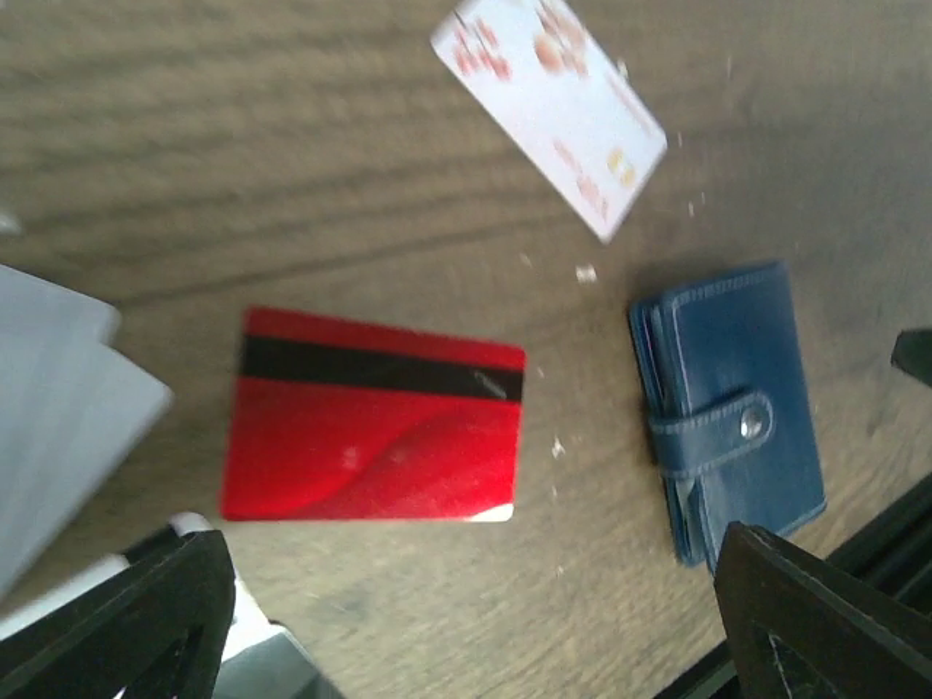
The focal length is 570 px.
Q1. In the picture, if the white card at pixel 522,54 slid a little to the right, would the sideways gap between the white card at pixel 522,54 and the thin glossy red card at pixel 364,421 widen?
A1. yes

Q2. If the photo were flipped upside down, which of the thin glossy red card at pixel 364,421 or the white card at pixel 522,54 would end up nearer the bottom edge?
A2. the white card

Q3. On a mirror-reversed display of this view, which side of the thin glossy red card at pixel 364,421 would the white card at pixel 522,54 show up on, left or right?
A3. left

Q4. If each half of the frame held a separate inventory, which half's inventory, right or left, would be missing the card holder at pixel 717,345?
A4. left

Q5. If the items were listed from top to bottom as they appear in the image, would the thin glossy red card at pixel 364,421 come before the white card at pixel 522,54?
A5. no

